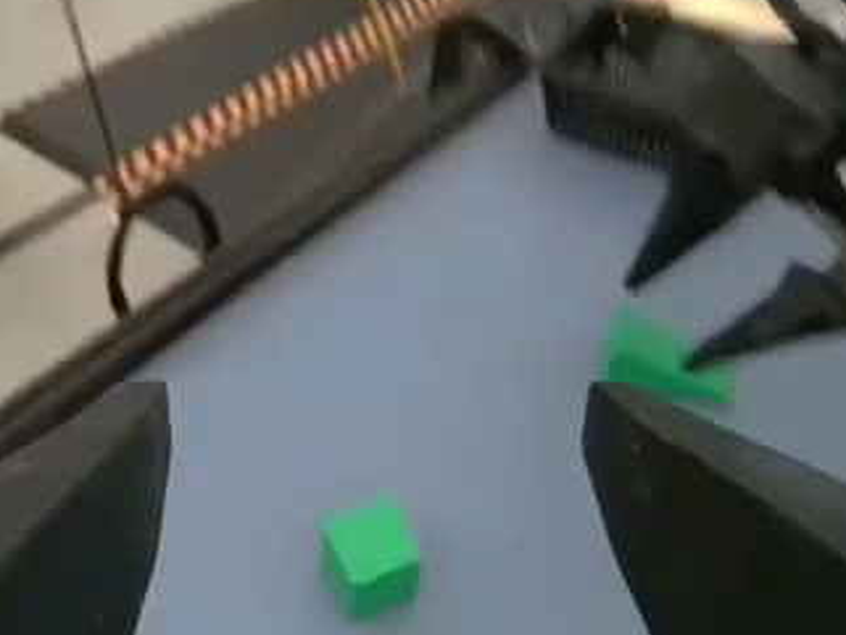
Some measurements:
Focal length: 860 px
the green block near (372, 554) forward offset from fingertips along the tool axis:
17 centimeters
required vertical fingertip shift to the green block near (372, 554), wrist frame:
15 centimeters down
